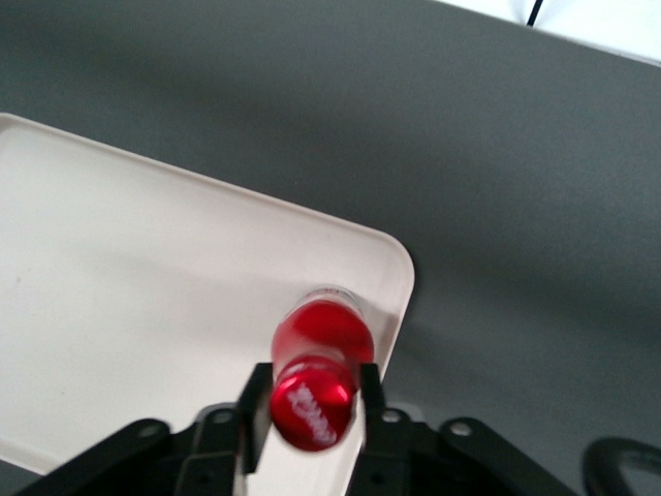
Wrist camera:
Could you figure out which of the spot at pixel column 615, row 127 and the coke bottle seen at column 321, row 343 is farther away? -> The spot at pixel column 615, row 127, it's more distant.
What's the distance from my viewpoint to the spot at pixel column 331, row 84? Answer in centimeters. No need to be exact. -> Estimated at 31 cm.
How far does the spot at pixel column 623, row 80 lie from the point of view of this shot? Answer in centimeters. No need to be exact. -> The depth is 29 cm.
